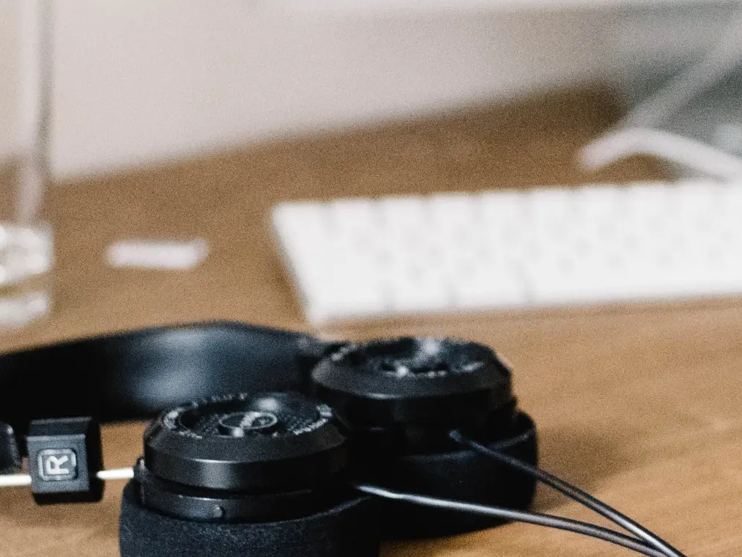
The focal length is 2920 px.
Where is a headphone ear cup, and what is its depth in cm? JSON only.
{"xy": [248, 551], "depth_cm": 79.5}
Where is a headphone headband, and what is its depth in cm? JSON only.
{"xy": [85, 389], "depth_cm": 92.6}
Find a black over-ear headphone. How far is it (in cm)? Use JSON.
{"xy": [235, 444], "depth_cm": 79.5}
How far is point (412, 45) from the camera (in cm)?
134.9
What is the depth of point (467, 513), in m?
0.838
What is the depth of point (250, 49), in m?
1.295
